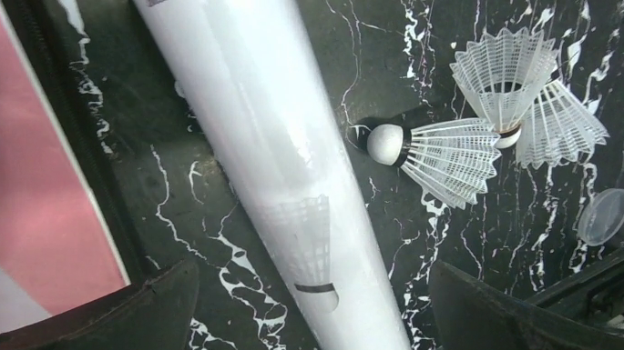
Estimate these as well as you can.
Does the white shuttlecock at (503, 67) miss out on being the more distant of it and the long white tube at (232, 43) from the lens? no
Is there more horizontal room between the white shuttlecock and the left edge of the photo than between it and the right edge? yes
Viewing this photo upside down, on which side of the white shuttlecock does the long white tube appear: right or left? right
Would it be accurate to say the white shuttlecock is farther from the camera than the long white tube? yes
